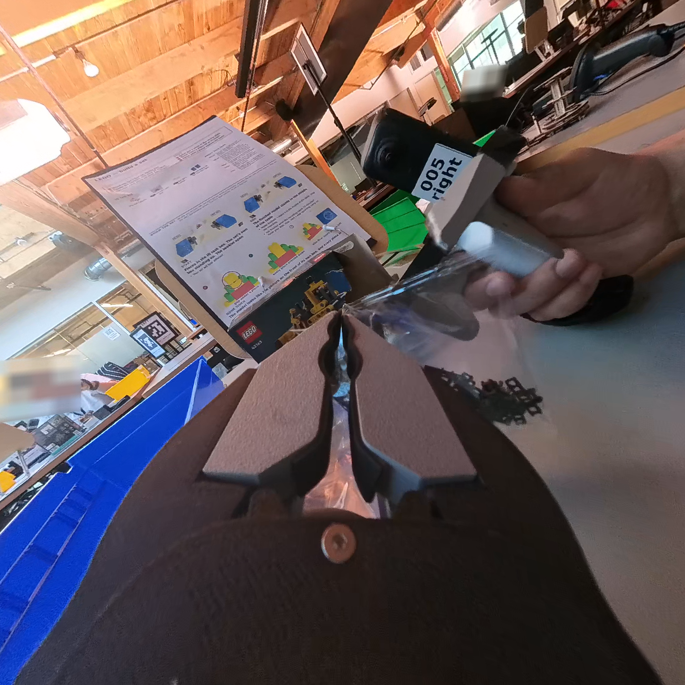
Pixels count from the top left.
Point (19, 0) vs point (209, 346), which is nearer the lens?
It looks like point (209, 346) is nearer.
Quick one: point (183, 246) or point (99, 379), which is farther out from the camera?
Point (99, 379) sits farther back.
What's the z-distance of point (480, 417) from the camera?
About 7.8 centimeters from the camera.
